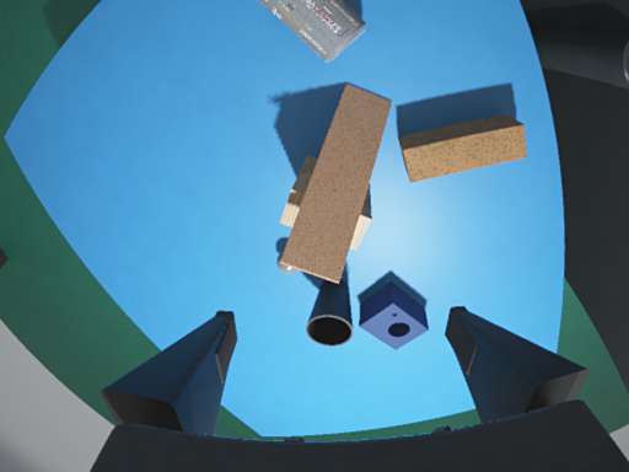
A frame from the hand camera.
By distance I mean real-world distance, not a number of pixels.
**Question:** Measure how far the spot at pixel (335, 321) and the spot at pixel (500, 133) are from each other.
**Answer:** approx. 378 mm

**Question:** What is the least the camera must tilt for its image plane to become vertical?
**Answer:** approx. 57 deg

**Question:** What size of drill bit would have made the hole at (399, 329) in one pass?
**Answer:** approx. 38 mm

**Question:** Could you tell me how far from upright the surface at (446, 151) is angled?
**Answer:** approx. 90 deg

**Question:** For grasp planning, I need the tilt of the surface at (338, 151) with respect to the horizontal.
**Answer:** approx. 48 deg

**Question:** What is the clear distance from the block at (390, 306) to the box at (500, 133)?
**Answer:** approx. 201 mm

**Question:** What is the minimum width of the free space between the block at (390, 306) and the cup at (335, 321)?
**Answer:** approx. 25 mm

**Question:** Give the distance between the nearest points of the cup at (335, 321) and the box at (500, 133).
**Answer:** approx. 211 mm

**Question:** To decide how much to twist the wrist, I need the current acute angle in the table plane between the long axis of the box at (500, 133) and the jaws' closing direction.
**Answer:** approx. 19 deg

